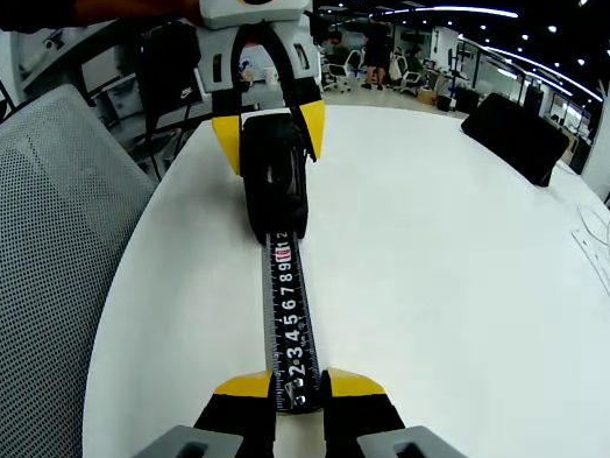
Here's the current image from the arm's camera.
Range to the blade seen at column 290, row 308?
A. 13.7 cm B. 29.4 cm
A
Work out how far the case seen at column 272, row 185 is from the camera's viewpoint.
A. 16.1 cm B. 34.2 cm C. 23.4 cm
A
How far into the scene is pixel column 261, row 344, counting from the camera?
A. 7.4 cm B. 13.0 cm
B
